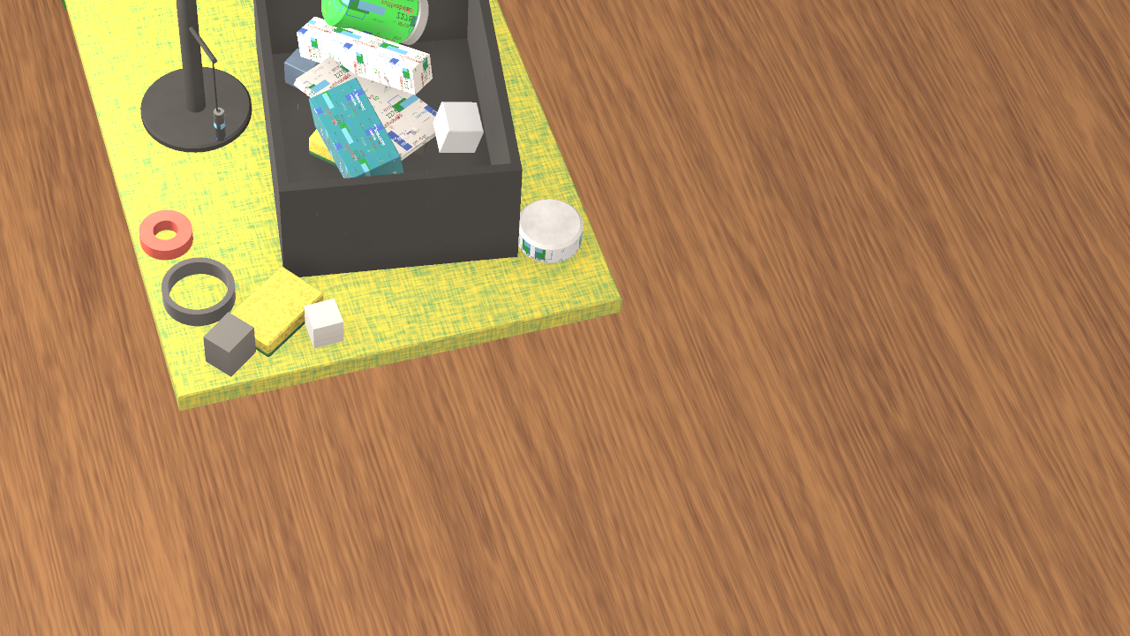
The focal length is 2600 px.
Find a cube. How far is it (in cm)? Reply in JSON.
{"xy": [324, 323], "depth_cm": 321.3}
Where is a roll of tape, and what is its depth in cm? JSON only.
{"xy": [195, 268], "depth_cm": 329.1}
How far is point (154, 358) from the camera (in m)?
4.39
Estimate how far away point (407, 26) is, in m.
3.40
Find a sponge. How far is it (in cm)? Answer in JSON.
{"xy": [277, 309], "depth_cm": 323.9}
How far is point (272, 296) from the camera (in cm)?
325.1
